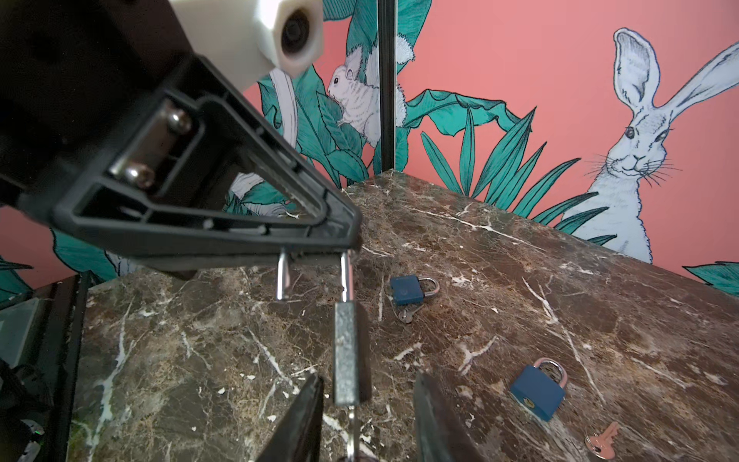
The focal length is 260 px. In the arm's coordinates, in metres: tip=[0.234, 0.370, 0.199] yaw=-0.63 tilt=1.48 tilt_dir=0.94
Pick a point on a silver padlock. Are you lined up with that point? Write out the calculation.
Silver padlock: at (346, 351)
Going straight down, the gripper lands at: (363, 387)
Gap right in the picture ~ -0.005 m
Gap up in the picture ~ -0.004 m
Picture right, in the arm's axes = (cos(yaw), sin(yaw)) = (cos(-0.63), sin(-0.63)) = (0.808, -0.589)
Picture up, in the arm's axes = (-sin(yaw), cos(yaw)) = (0.589, 0.808)
Move = gap right * picture right + gap up * picture up = -0.005 * (0.808, -0.589) + (-0.004) * (0.589, 0.808) = (-0.006, 0.000) m
Target = tip + move = (0.234, 0.370) + (-0.006, 0.000) = (0.228, 0.370) m
Distance to move = sqrt((-0.006)**2 + 0.000**2) = 0.006 m
Lined up (within 0.02 m)? 0.006 < 0.02, so yes
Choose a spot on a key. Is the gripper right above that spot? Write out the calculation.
Key: at (603, 442)
Going straight down, the gripper lands at: (363, 387)
Gap right in the picture ~ 0.204 m
Gap up in the picture ~ 0.050 m, after correcting for the viewing angle (in raw pixels, the point is below the landing spot)
Picture right, in the arm's axes = (cos(yaw), sin(yaw)) = (cos(-0.63), sin(-0.63)) = (0.808, -0.589)
Picture up, in the arm's axes = (-sin(yaw), cos(yaw)) = (0.589, 0.808)
Move = gap right * picture right + gap up * picture up = 0.204 * (0.808, -0.589) + 0.050 * (0.589, 0.808) = (0.194, -0.080) m
Target = tip + move = (0.234, 0.370) + (0.194, -0.080) = (0.428, 0.290) m
Distance to move = sqrt(0.194**2 + (-0.080)**2) = 0.210 m
Lined up (within 0.02 m)? 0.210 >= 0.02, so no
